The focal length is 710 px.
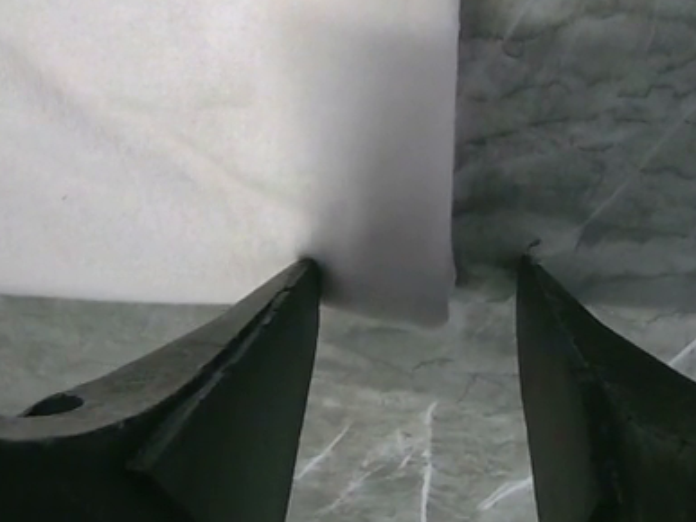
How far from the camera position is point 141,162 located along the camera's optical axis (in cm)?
13.9

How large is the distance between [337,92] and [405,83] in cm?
1.2

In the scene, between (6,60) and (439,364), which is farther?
(439,364)

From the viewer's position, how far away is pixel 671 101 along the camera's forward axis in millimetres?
114

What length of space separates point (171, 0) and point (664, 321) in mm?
116

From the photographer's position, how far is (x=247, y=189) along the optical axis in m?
0.140

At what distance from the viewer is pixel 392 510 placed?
22.0 centimetres

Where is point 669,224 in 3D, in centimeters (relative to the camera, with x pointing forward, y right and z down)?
(13.1, 6.2, -0.7)

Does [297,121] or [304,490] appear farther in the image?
[304,490]

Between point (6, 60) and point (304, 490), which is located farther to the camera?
point (304, 490)

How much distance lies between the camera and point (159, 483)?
72 mm

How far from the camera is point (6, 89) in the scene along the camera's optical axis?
13.1 centimetres

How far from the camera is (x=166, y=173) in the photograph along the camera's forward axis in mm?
140

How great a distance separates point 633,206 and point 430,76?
4.8 cm

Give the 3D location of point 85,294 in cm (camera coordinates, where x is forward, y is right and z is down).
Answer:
(16.6, -5.8, 0.7)

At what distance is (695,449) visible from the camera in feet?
0.140

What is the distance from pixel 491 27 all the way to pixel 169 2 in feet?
0.172

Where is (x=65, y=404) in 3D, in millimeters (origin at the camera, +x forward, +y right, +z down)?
(83, -30, 15)

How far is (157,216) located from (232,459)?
0.066 m

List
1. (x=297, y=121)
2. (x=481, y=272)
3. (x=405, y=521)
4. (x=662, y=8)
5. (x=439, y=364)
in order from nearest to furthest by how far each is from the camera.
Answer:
(x=662, y=8), (x=297, y=121), (x=481, y=272), (x=439, y=364), (x=405, y=521)

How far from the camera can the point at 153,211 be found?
0.482 feet

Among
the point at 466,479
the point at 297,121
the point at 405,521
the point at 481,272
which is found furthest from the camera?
the point at 405,521

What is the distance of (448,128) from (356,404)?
3.51 inches
